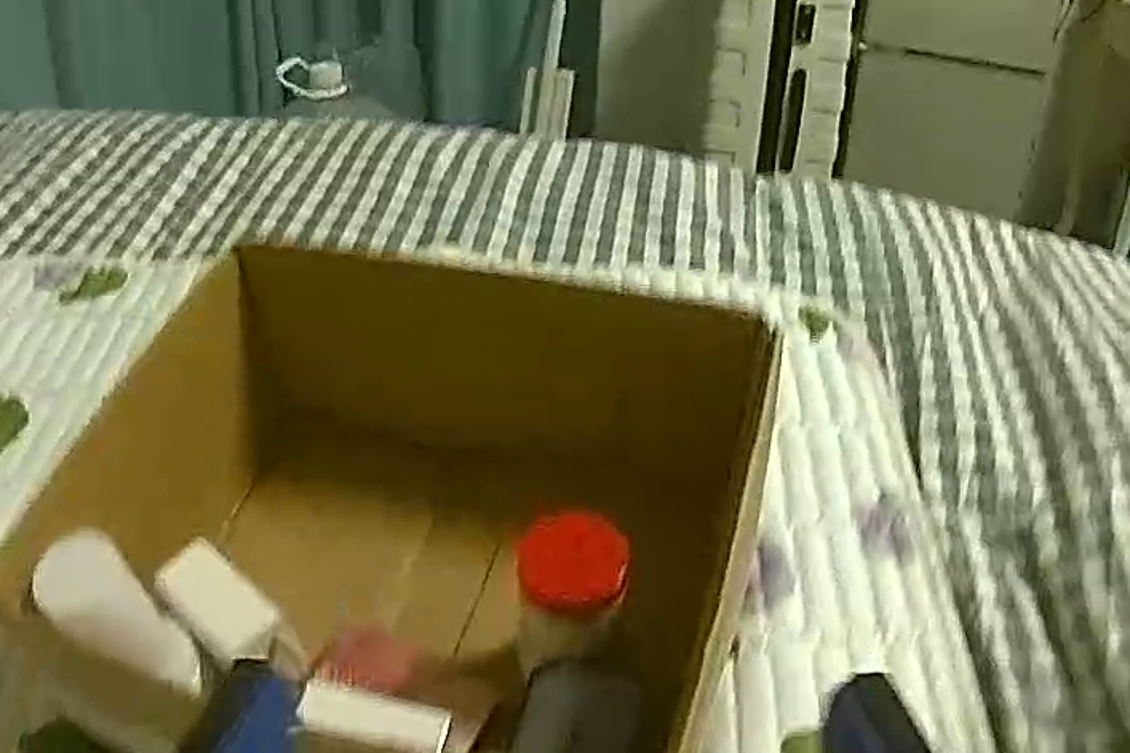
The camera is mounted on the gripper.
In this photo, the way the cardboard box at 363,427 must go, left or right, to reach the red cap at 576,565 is right.
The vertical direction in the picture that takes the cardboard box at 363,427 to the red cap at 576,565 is down.
